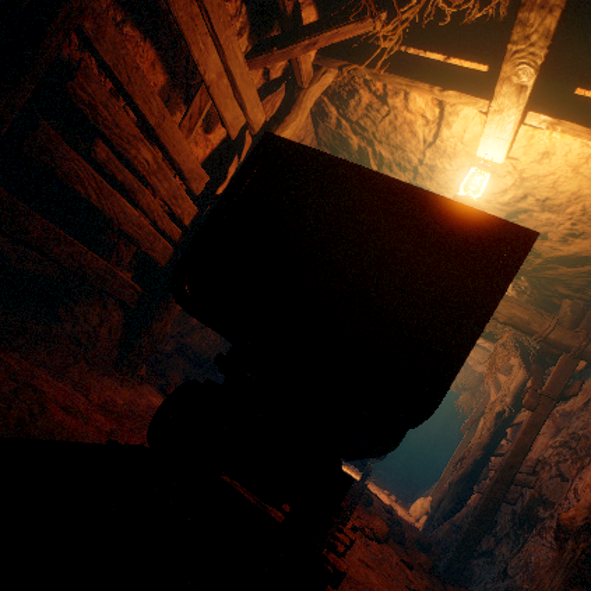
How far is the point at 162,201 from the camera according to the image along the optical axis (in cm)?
421

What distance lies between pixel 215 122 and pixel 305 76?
1129mm

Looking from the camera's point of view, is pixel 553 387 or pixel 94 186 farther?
pixel 553 387

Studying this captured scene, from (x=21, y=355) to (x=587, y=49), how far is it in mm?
5215

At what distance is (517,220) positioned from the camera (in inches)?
246

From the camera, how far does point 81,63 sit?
291 cm

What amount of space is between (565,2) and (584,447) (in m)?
5.18

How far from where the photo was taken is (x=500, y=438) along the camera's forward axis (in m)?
9.30

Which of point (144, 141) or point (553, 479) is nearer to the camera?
point (144, 141)

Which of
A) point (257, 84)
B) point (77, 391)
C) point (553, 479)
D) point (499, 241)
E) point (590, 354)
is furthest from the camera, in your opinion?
point (590, 354)

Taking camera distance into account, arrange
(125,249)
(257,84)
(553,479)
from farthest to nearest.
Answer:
(553,479), (257,84), (125,249)

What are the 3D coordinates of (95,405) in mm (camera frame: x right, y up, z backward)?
(-1736, -953, -3620)

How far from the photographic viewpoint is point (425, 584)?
459 centimetres

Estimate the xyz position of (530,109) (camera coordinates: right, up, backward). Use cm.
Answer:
(198, 159, -424)

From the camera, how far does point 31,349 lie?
362cm

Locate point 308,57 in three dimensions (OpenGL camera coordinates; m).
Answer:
(0.09, 2.48, -4.90)

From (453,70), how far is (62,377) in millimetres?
4545

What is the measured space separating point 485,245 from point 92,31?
2821mm

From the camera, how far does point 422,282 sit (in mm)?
1495

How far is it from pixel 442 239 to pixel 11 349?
340 centimetres

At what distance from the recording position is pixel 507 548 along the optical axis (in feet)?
23.3

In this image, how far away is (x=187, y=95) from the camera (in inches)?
168
